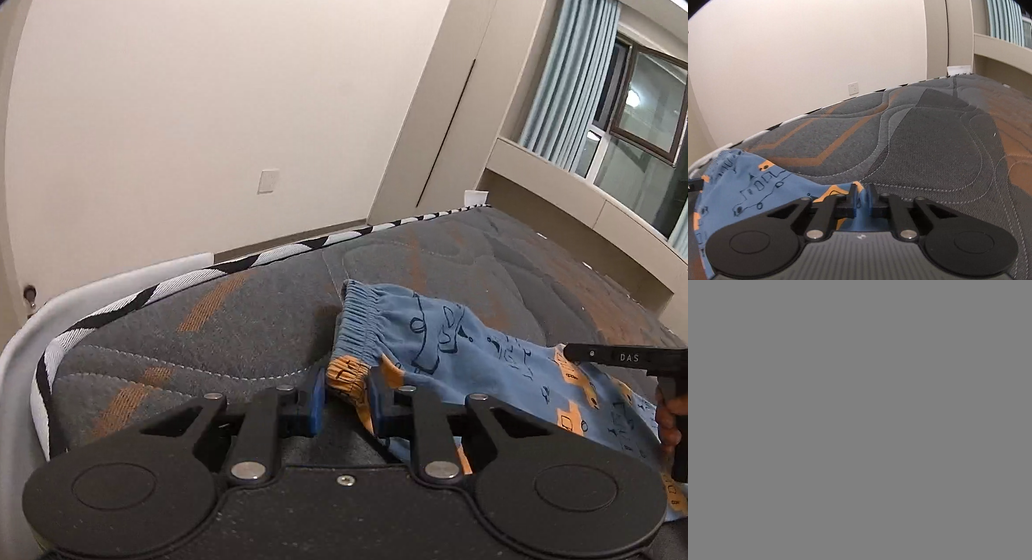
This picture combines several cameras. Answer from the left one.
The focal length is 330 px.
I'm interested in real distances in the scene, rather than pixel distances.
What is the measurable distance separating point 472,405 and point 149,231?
112.8cm

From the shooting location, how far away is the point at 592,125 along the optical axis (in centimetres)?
170.2

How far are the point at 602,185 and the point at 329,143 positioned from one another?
202.3cm

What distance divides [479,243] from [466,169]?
4.395 ft

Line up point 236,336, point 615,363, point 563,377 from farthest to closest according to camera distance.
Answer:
point 563,377
point 615,363
point 236,336

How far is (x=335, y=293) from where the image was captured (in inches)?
10.59

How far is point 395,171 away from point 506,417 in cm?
203.5

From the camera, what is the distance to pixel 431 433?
0.239 feet

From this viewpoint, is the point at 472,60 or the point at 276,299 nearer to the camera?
the point at 276,299

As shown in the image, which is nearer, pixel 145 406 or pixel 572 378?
pixel 145 406

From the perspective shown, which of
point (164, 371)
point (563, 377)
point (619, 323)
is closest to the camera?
point (164, 371)

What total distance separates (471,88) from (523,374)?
1.890m

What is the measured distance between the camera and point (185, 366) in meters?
0.157

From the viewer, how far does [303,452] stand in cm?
13.7

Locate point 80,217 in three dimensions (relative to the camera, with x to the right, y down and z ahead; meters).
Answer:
(-0.772, -0.193, 0.726)

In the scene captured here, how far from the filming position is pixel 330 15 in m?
1.005

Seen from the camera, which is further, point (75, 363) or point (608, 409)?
point (608, 409)

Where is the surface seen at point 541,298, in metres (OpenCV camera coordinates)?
(0.313, 0.026, 0.459)

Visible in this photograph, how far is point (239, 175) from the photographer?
115.9 cm

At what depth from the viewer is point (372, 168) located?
186.1 cm

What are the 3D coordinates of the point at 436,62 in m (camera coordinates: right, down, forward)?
(0.555, -1.321, 1.620)

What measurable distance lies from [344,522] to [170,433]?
0.185 ft

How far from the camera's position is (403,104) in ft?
5.679
